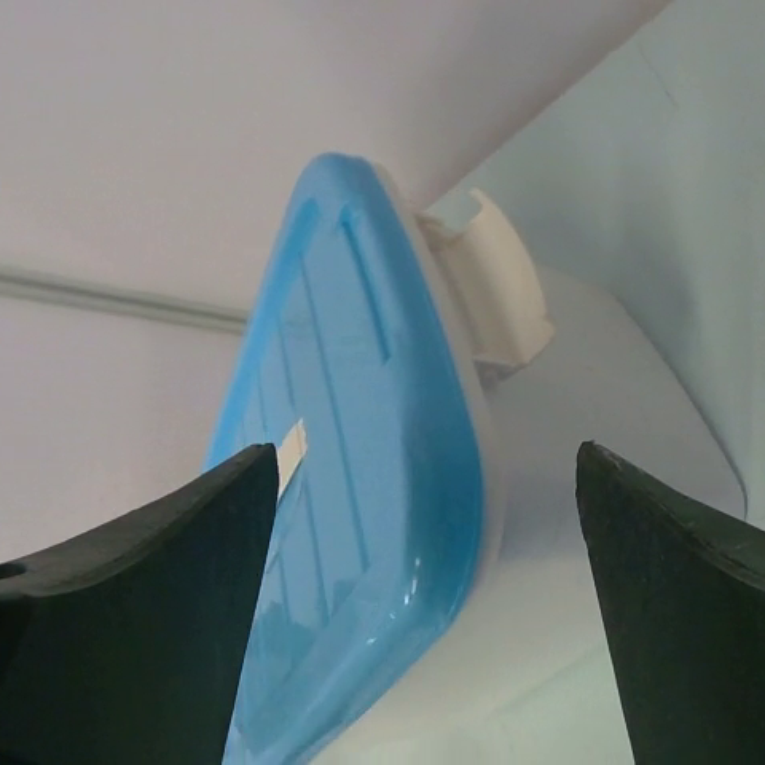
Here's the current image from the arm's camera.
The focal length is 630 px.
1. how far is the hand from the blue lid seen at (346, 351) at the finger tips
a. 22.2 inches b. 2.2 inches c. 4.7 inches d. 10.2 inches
c. 4.7 inches
